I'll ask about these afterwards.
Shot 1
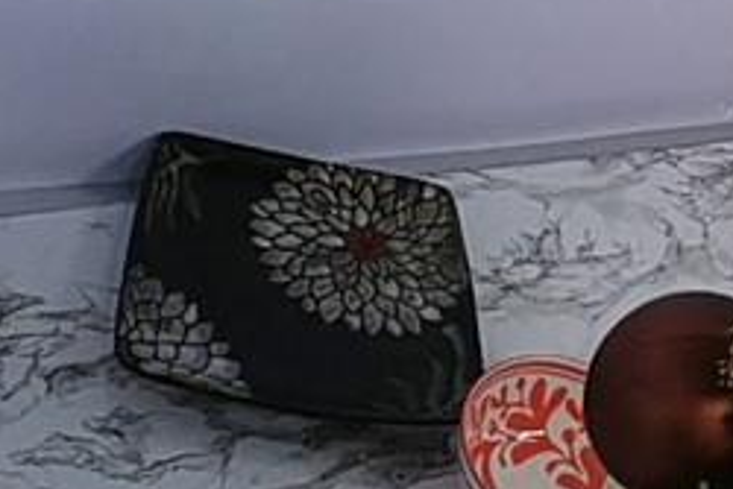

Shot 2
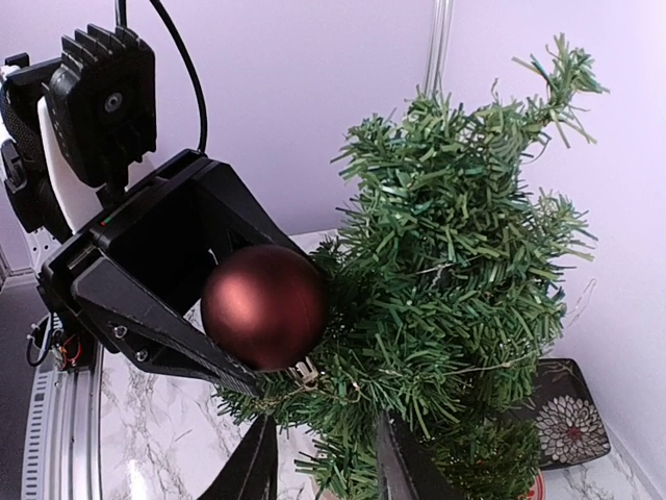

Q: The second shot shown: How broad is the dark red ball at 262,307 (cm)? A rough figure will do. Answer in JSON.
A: {"answer_cm": 4}
